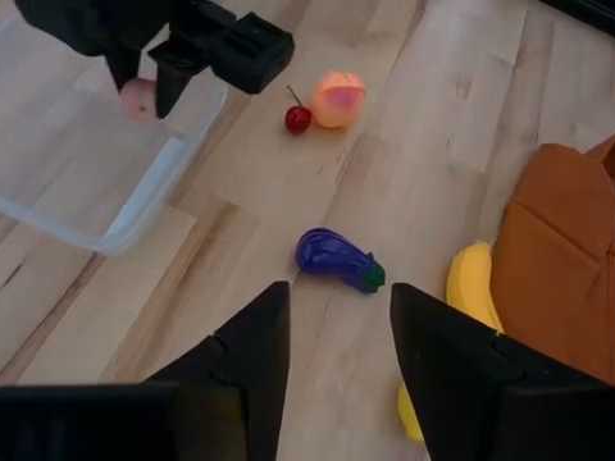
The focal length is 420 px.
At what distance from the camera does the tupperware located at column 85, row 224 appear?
Approximately 312 mm.

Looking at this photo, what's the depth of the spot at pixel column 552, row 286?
Close to 378 mm.

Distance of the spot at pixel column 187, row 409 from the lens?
Looks like 38 mm.

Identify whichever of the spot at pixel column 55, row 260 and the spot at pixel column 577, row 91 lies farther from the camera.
It's the spot at pixel column 577, row 91.

